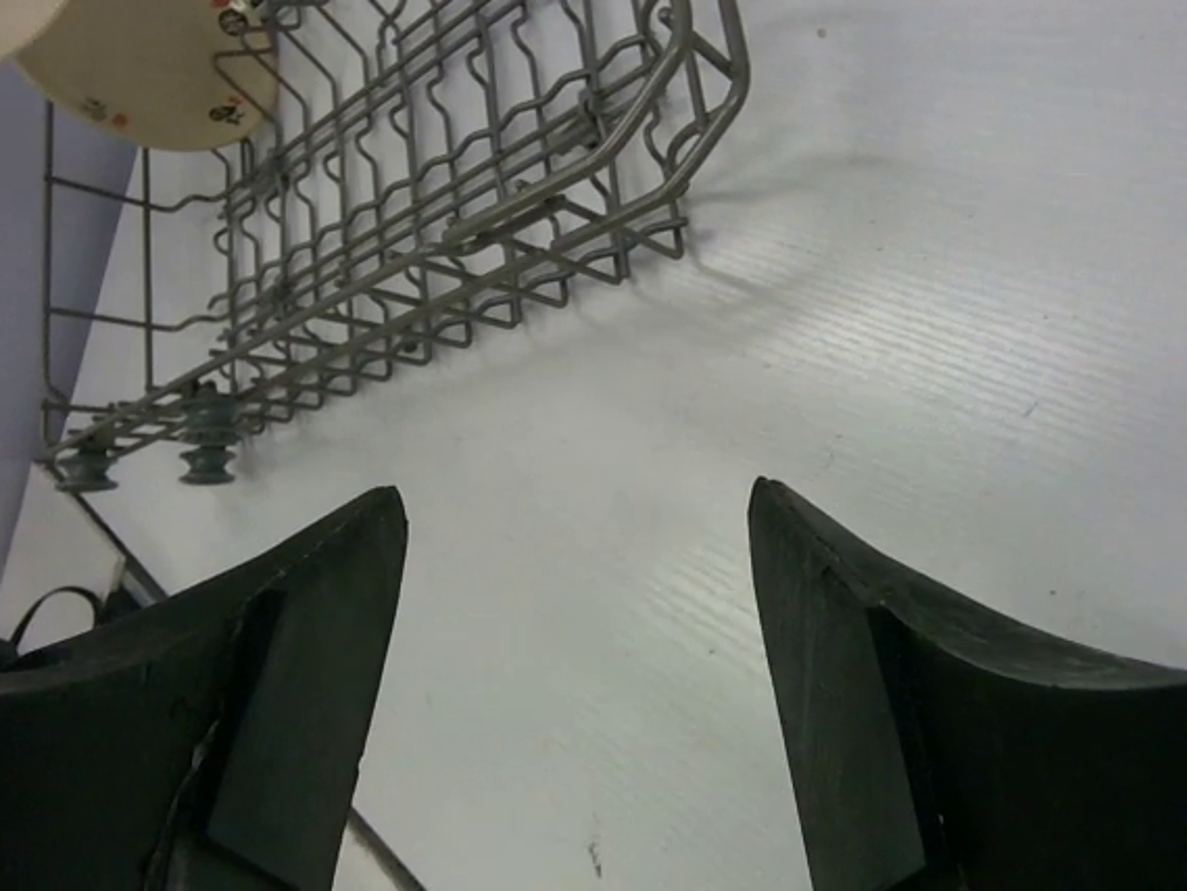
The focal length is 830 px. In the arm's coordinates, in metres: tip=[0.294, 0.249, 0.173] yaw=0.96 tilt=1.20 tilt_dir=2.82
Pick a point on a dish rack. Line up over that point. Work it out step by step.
Dish rack: at (510, 71)
Where the gripper would land: (866, 536)
Offset right in the picture: about -0.143 m
Offset up in the picture: about 0.218 m
Picture right, in the arm's axes = (cos(yaw), sin(yaw)) = (cos(0.96), sin(0.96)) = (0.574, 0.819)
Picture up, in the arm's axes = (-sin(yaw), cos(yaw)) = (-0.819, 0.574)
Move = offset right * picture right + offset up * picture up = -0.143 * (0.574, 0.819) + 0.218 * (-0.819, 0.574) = (-0.261, 0.008) m
Goal = tip + move = (0.294, 0.249) + (-0.261, 0.008) = (0.033, 0.257) m
Distance to move = sqrt((-0.261)^2 + 0.008^2) = 0.261 m
Lined up to begin with (within 0.02 m)? 0.261 >= 0.02, so no
